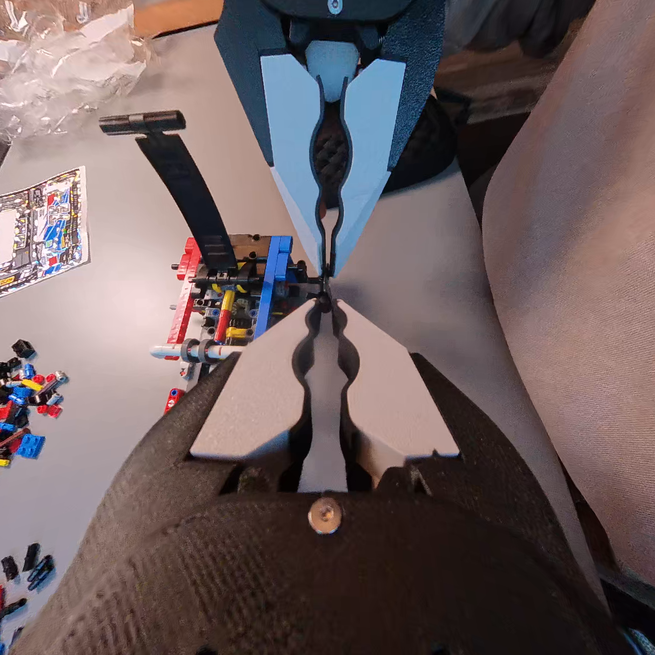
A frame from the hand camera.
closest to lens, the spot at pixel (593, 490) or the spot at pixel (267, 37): spot at pixel (267, 37)
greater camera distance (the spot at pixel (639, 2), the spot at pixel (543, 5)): spot at pixel (543, 5)
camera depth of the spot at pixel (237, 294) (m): 0.230
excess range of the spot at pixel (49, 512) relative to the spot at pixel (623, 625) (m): 0.060
